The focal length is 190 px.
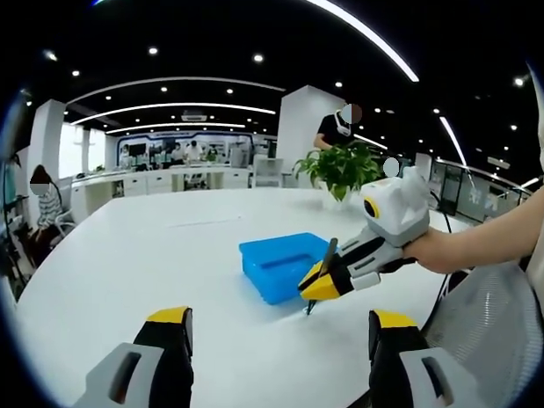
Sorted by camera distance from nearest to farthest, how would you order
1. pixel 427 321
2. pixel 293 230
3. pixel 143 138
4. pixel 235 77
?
pixel 427 321, pixel 293 230, pixel 235 77, pixel 143 138

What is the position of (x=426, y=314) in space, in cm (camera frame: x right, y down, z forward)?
(26.4, 18.2, 18.9)

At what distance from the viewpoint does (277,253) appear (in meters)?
0.362

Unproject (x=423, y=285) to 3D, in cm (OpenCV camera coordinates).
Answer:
(32.5, 16.7, 27.0)

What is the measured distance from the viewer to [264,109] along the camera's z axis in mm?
4882

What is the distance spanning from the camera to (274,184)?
3187 millimetres

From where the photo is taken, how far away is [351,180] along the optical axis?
726 millimetres

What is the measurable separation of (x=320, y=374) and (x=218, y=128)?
5.835m

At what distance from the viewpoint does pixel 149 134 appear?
4517 mm

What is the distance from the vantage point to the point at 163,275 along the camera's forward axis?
0.922 feet

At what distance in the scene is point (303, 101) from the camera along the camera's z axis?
3.198 meters

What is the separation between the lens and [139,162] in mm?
4381

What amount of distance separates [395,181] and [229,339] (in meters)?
0.268

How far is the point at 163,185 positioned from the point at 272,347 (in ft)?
8.836

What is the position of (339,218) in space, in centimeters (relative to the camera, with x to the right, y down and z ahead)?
(27.3, 5.6, 71.2)

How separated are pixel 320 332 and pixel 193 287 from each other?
0.685ft

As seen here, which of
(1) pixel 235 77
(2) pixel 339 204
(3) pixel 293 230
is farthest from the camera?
(1) pixel 235 77

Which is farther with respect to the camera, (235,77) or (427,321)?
(235,77)

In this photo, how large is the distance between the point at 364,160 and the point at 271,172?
250.8 cm

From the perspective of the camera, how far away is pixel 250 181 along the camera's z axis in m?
3.097

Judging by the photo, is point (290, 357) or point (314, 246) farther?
point (314, 246)

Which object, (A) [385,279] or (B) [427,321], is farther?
(A) [385,279]

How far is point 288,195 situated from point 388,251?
3.046ft
